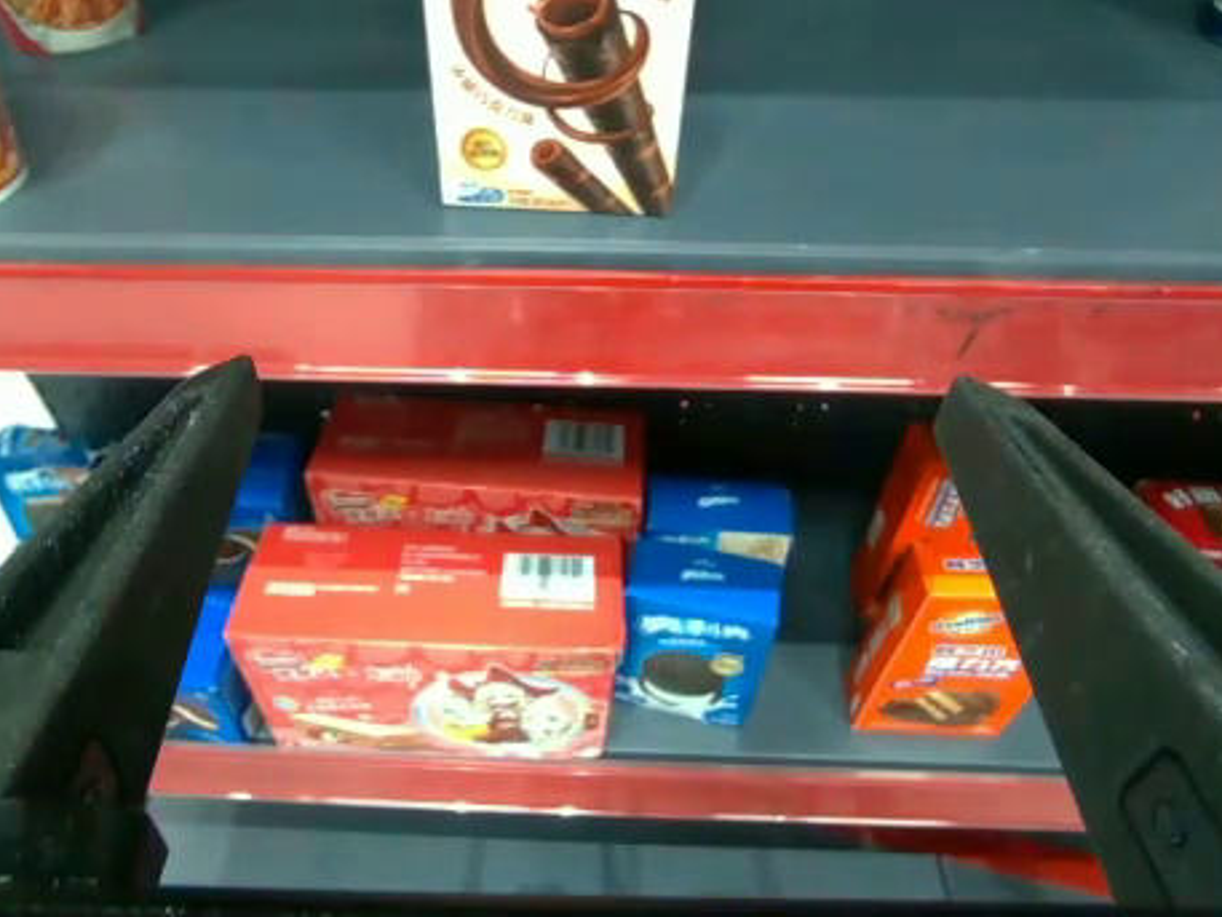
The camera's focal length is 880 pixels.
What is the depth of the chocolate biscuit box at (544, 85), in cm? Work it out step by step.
Real size ≈ 8.2 cm
Edge pixels: (431, 85), (683, 85)
Size in the image = 683 - 431 = 252 px
Depth = focal length · real size / size in the image = 880 · 8.2 / 252 = 28.6 cm
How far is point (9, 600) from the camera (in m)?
0.080
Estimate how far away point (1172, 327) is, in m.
0.284
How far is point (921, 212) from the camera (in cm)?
31.8
